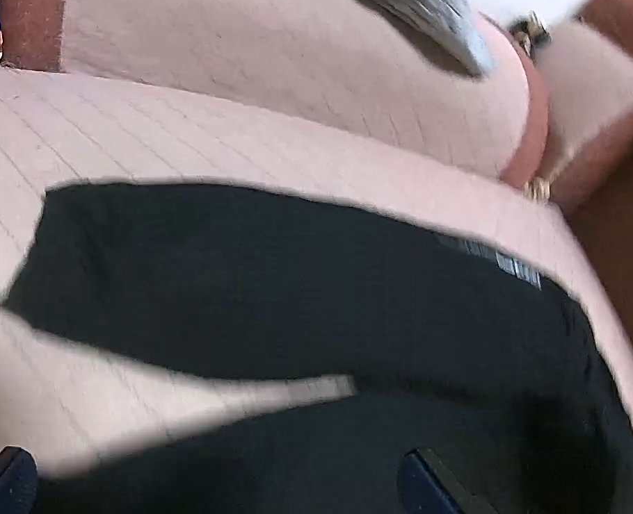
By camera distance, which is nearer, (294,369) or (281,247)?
(294,369)

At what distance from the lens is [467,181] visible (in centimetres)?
56.9

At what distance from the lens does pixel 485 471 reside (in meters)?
0.24

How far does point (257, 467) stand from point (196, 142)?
27.4 cm

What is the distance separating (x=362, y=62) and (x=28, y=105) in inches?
14.41

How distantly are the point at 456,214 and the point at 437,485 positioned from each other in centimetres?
41.4

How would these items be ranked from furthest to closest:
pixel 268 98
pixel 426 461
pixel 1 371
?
pixel 268 98, pixel 1 371, pixel 426 461

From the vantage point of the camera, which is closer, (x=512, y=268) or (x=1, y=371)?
(x=1, y=371)

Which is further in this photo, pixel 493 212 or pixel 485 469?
pixel 493 212

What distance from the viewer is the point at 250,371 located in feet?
0.72

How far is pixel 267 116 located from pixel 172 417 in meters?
0.36

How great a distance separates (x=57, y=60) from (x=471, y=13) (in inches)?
19.18

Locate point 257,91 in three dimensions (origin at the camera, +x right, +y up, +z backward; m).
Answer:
(-0.061, 0.196, -0.473)

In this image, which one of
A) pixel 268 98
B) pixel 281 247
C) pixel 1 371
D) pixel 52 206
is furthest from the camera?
pixel 268 98

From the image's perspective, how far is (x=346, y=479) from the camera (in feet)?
0.66

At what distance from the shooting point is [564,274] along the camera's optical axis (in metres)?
0.53

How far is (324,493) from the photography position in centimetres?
18.9

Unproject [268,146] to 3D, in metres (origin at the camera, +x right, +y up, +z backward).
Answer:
(-0.042, 0.105, -0.396)

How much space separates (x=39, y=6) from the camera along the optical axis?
338 millimetres

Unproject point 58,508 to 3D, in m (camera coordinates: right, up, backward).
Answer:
(-0.104, -0.104, -0.130)

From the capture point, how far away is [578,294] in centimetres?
51.4

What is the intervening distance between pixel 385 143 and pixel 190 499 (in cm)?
49.1

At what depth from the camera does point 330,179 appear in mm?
397
